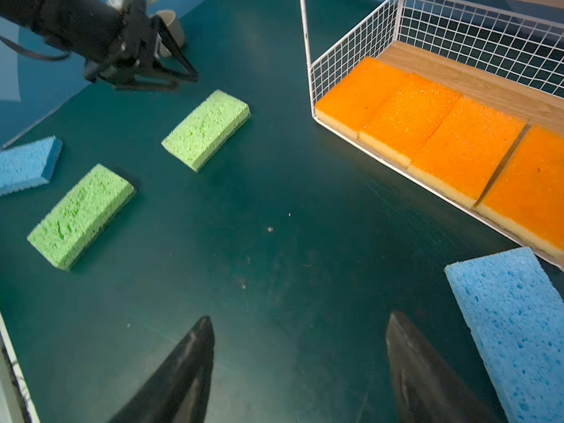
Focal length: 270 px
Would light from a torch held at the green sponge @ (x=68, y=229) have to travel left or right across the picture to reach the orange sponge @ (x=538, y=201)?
Right
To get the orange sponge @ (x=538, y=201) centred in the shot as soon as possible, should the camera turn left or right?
Right
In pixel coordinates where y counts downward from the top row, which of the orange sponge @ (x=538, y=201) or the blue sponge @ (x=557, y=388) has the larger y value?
The blue sponge
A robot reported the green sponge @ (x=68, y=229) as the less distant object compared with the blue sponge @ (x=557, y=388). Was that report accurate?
No
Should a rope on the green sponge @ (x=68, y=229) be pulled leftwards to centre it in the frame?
No
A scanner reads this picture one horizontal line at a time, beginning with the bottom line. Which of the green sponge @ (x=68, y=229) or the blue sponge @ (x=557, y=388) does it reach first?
The blue sponge
